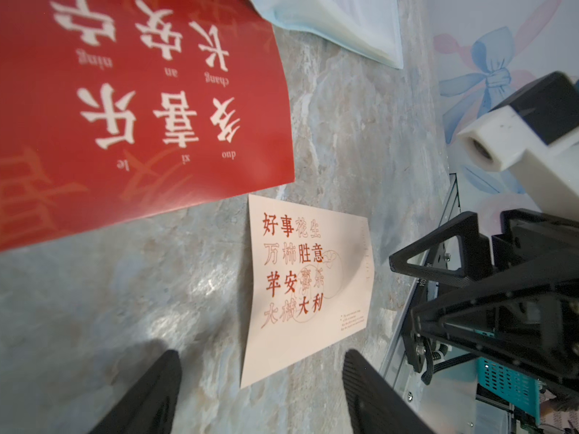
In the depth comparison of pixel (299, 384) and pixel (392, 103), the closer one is pixel (299, 384).
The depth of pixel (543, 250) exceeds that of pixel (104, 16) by ninety-three millimetres.
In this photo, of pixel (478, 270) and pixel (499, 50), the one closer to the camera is pixel (478, 270).
